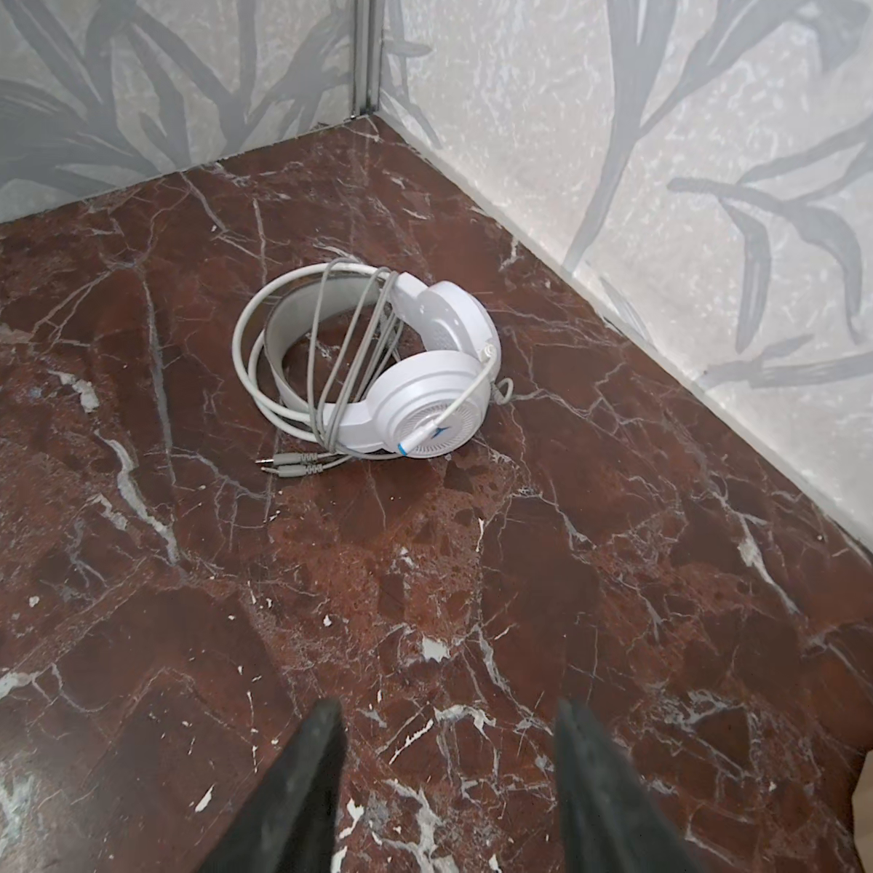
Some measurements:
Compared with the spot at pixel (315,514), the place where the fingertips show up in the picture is lower.
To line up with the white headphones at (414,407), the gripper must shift left.
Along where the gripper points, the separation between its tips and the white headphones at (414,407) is 0.259 m.
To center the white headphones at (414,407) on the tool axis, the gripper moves 0.016 m to the left and 0.050 m down.
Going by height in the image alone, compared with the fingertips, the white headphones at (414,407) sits higher.
